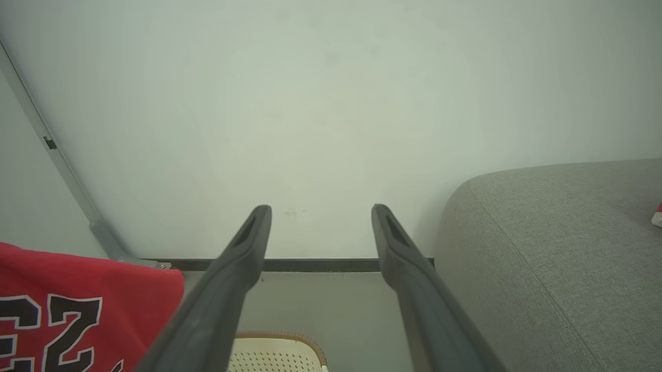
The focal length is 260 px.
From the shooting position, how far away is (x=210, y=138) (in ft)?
1.948

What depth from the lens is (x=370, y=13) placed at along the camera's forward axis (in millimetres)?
428

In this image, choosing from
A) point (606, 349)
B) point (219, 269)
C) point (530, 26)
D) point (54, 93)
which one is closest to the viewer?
point (219, 269)

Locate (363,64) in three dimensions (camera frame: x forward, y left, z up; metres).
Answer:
(0.471, -0.058, 0.262)

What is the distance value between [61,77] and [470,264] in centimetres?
96.2

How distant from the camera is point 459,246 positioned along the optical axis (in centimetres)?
43.1

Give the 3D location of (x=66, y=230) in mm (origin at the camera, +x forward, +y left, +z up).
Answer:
(675, 743, -71)

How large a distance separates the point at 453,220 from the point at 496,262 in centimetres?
14.8

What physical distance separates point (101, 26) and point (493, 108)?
31.78 inches

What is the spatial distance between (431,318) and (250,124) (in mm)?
579

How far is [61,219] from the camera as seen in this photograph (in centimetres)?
66.5

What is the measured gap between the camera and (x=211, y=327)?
62mm

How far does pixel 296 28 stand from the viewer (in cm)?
45.5

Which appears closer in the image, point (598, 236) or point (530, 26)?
point (598, 236)

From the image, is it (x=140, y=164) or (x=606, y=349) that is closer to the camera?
(x=606, y=349)

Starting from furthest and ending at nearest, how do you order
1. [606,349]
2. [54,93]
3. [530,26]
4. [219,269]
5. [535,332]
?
[54,93] → [530,26] → [535,332] → [606,349] → [219,269]

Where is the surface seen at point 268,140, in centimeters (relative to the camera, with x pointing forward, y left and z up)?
(57.6, 14.4, 14.7)

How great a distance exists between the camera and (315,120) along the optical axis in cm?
53.7

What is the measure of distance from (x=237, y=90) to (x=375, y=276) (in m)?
0.575

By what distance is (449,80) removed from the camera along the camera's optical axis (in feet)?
1.510

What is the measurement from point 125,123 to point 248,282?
2.424ft

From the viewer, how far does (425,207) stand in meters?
0.603

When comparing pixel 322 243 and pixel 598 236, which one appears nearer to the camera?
pixel 598 236
